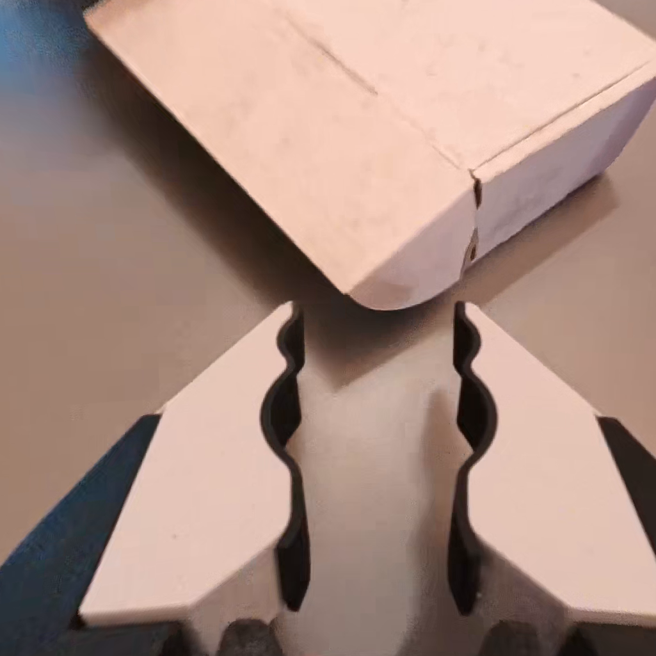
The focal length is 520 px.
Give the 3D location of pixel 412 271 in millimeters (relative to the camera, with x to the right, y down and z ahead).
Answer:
(26, -17, 156)

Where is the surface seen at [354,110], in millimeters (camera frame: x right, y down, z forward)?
(9, -68, 165)

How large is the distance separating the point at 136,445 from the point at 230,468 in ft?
0.057

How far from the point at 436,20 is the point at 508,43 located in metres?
0.027

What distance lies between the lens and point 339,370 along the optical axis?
17.8cm

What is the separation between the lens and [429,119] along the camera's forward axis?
0.526 ft

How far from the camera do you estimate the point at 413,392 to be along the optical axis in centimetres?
17.4

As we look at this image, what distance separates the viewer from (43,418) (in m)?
0.170

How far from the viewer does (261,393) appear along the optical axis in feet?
0.322

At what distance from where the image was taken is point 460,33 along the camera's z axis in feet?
0.591

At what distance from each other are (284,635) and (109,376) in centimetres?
9.8

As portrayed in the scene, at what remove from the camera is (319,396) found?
173 mm

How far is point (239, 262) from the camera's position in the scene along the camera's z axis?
0.200 metres

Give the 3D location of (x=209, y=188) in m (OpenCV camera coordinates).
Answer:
(-0.047, -0.056, 0.218)

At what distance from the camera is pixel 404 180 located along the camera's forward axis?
0.153 meters
